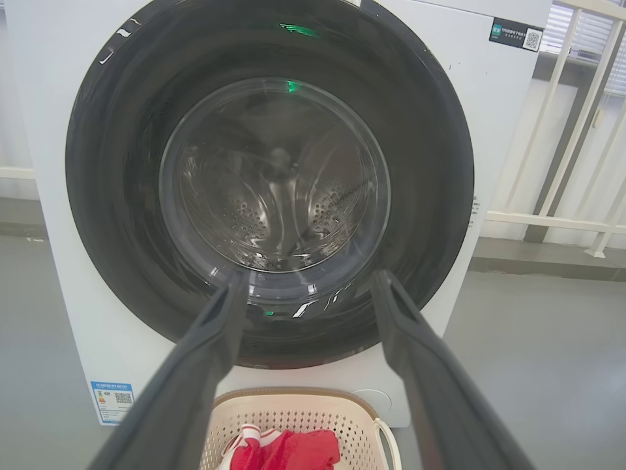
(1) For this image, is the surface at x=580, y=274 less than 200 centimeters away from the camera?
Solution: Yep.
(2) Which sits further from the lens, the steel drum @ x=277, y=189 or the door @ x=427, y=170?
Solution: The steel drum.
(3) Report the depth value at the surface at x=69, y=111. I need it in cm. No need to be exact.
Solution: Approx. 34 centimeters.
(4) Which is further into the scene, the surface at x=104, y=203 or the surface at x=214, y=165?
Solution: The surface at x=214, y=165.
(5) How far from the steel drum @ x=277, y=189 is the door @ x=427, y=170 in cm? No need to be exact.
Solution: Approx. 20 centimeters.
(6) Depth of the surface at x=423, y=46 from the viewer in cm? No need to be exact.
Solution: Approx. 31 centimeters.
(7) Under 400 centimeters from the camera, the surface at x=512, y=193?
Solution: Yep.
